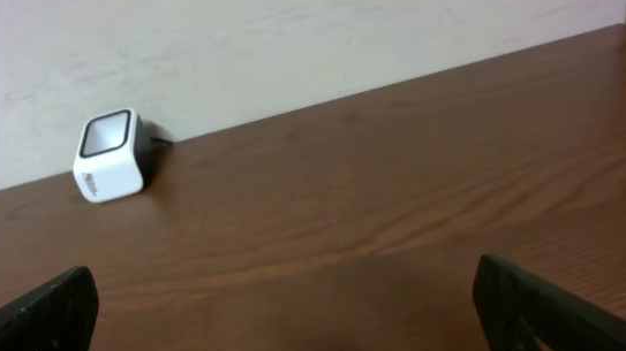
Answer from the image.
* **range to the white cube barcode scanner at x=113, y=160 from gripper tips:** 441 mm
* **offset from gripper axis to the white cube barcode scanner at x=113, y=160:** left: 214 mm / down: 131 mm
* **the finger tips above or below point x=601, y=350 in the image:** above
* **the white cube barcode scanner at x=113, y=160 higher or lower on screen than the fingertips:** higher
